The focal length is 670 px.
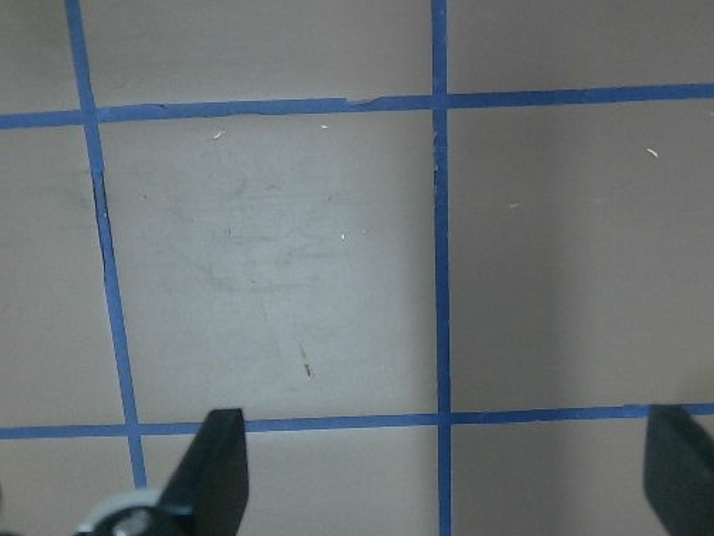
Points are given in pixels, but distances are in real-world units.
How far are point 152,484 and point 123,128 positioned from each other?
27.5 cm

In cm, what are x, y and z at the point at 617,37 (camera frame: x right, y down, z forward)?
(17.3, -15.3, 43.0)

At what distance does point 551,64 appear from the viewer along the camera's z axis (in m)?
0.437

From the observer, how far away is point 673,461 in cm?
12.6

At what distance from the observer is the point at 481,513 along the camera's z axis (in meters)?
0.529

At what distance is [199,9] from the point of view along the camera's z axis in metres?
0.440

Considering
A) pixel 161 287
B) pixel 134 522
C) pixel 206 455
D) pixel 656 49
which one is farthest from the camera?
pixel 161 287

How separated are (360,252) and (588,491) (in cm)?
26.4

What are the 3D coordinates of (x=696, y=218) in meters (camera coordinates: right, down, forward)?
(0.241, -0.035, 0.459)

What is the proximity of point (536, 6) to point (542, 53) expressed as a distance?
0.030m

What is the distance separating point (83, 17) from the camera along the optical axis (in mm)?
445

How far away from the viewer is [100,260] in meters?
0.489

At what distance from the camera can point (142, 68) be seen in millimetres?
452

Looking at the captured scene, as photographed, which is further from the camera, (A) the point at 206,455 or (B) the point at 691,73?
(B) the point at 691,73

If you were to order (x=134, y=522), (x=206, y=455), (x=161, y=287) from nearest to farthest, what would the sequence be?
(x=134, y=522) < (x=206, y=455) < (x=161, y=287)

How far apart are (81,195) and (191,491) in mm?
409

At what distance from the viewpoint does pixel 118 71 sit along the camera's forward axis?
45.3 centimetres

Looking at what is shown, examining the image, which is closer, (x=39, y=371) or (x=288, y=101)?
(x=288, y=101)

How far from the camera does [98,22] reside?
44.5 centimetres

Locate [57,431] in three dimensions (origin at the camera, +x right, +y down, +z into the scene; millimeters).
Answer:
(-229, 126, 527)

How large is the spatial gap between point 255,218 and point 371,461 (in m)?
0.209

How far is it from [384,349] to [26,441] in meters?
0.287

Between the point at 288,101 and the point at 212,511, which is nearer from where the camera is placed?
the point at 212,511
